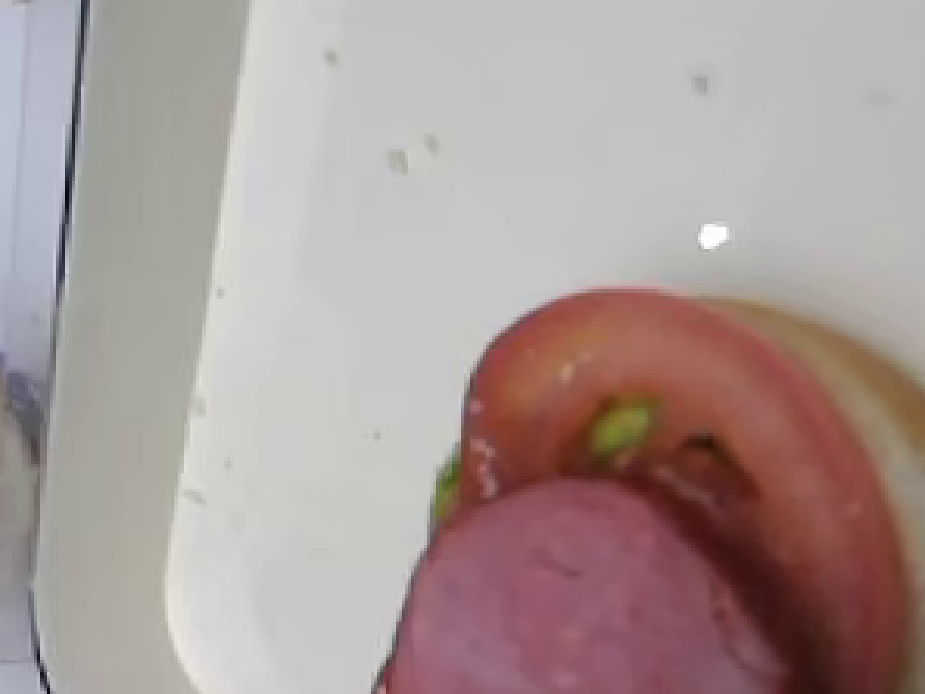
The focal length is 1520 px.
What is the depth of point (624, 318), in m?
0.163
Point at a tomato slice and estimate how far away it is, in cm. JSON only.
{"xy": [745, 443], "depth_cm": 15.6}
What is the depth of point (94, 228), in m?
0.250
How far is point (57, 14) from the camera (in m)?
0.236
